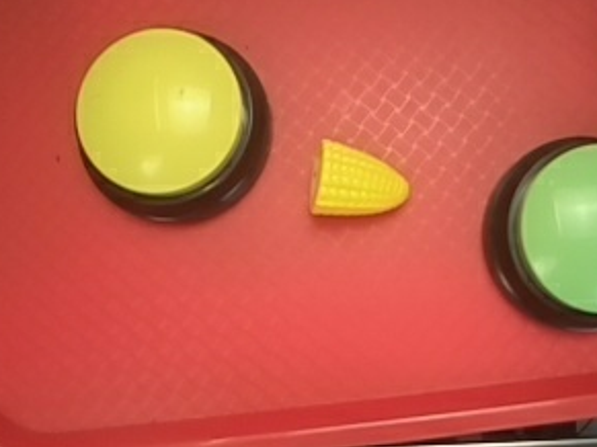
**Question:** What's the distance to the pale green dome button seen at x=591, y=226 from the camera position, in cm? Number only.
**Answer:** 26.5

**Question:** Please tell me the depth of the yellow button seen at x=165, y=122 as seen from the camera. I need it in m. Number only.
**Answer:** 0.283

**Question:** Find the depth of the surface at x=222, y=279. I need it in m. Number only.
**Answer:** 0.303

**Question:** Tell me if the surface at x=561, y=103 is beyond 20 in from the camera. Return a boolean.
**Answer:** false

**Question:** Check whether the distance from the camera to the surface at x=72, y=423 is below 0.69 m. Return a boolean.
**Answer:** true

